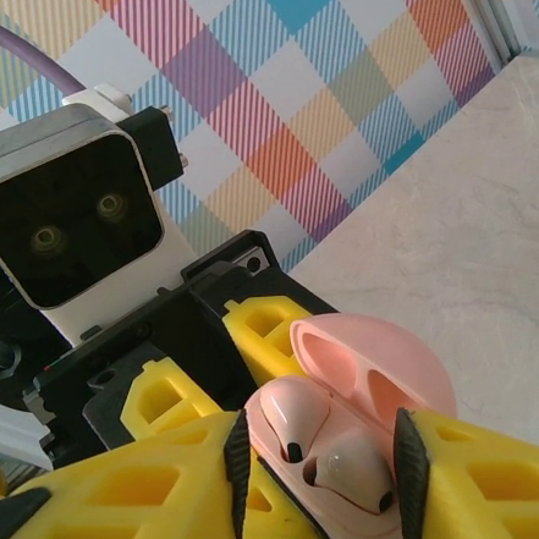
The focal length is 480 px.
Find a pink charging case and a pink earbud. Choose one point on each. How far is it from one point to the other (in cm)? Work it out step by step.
Pink charging case: pixel (377, 369), depth ≈ 9.7 cm
Pink earbud: pixel (296, 408), depth ≈ 10.2 cm
Offset across the image ≈ 1.9 cm
Depth offset = 10.2 − 9.7 = 0.5 cm
Straight-line distance = √(offset across the image² + depth offset²) = √(1.9² + 0.5²) = 2.0 cm
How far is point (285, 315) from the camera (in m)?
0.140
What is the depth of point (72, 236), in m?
0.125
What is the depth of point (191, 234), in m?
0.745
